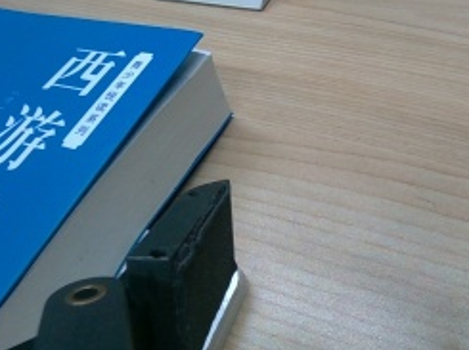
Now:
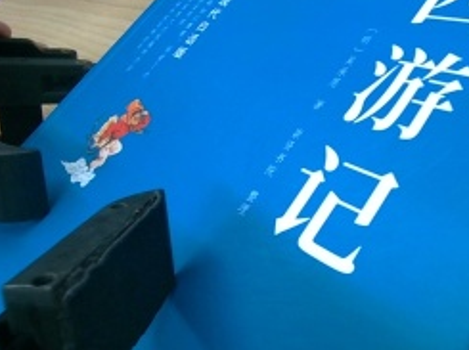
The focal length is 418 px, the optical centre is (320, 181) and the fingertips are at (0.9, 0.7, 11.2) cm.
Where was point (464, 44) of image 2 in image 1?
[66, 104]
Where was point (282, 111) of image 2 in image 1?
out of view
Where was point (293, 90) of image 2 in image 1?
out of view
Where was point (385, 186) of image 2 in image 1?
out of view
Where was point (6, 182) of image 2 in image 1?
out of view
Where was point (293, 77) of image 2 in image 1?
out of view
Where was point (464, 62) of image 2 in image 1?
[62, 116]
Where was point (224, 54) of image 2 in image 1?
out of view
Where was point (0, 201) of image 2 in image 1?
out of view
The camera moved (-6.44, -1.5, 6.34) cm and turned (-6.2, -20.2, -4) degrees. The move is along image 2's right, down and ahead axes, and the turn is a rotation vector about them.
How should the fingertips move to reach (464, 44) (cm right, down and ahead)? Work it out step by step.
Same point in image 1: (66, 104)
Lens distortion: small
Without the rotation = (66, 104) rotated by (6.2, 20.2, 4) degrees = (241, 58)
Parallax in x = 241 − 464 = -223 px
Pixels from centre = 241 − 320 = -79 px
Depth = (focal length × move right − pixels from centre × move ahead) ÷ parallax = (418 × (-6.44) − (-79) × 6.34) ÷ (-223) = (-2691.92 − (-500.86)) ÷ (-223) = -2191.06 ÷ (-223) = 9.8 cm
Right of the camera = (x − centre x) × depth ÷ focal length = (464 − 320) × 9.8 ÷ 418 = 3.4 cm
Down from the camera = (y − centre y) × depth ÷ focal length = (44 − 181) × 9.8 ÷ 418 = -3.2 cm
From the fingertips = (right, down, depth) − fingertips = (3.4, -3.2, 9.8) − (0.9, 0.7, 11.2) = (2.5, -3.9, -1.4) cm
Is that point where the fingertips would close? no
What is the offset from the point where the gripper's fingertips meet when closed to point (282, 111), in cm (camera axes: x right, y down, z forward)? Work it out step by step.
Same point in image 1: out of view, so can't triangulate
Depth by eye ≈ 11.0 cm
Right of the camera = (x − centre x) × depth ÷ focal length = (282 − 320) × 11.0 ÷ 418 = -1.0 cm
Down from the camera = (y − centre y) × depth ÷ focal length = (111 − 181) × 11.0 ÷ 418 = -1.8 cm
From the fingertips = (right, down, depth) − fingertips = (-1.0, -1.8, 11.0) − (0.9, 0.7, 11.2) = (-1.9, -2.5, -0.2) cm
Is that point where the fingertips would close? no
